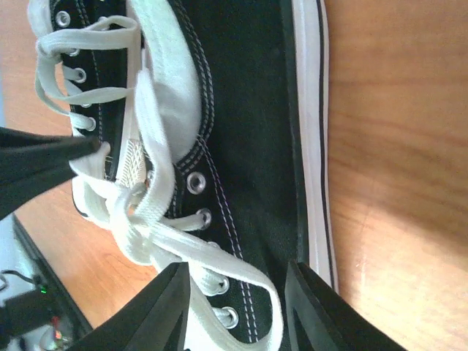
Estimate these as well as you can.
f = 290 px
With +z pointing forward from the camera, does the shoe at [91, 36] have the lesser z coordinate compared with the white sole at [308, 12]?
no
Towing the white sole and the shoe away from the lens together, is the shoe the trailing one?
no
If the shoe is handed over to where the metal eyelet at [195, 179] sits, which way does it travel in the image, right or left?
right
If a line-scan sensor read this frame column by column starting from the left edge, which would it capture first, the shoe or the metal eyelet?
the shoe
